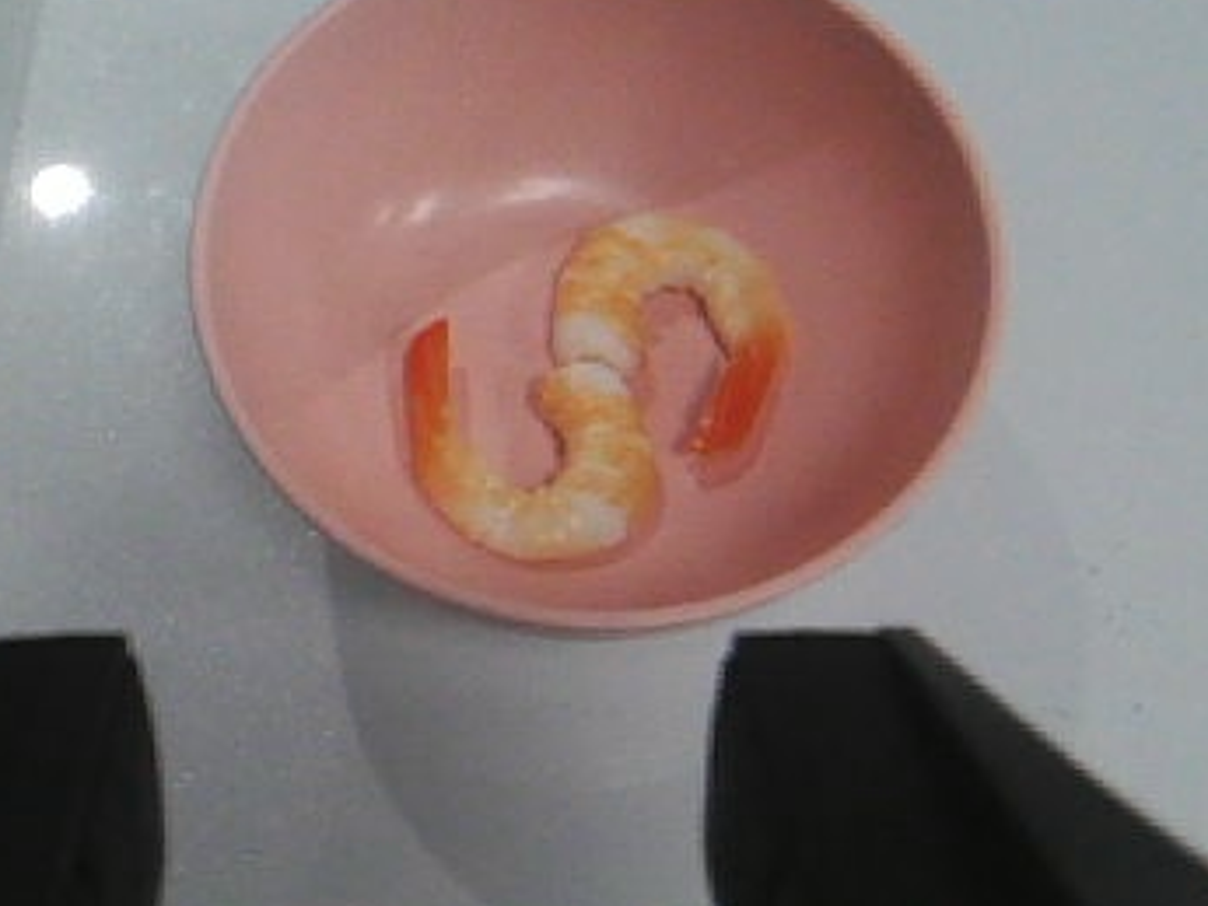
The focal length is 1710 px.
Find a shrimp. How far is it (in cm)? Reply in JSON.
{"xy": [600, 494], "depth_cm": 29.7}
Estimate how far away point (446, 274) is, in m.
0.323
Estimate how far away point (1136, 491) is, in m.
0.317
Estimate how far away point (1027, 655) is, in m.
0.304
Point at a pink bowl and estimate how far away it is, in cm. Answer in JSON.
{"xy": [523, 85], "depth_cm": 32.5}
